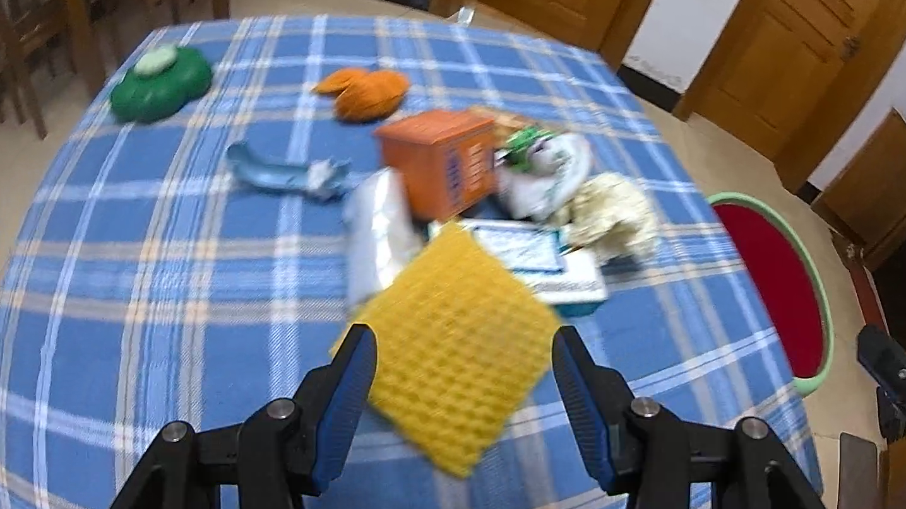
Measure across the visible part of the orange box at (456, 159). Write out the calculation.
Actual span ≈ 5.0 cm
Endpoints: (403, 175), (493, 148)
Apparent span = √((493 − 403)² + (175 − 148)²) = 94 px
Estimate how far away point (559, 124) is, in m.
0.316
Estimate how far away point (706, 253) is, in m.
0.262
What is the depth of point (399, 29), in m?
0.367
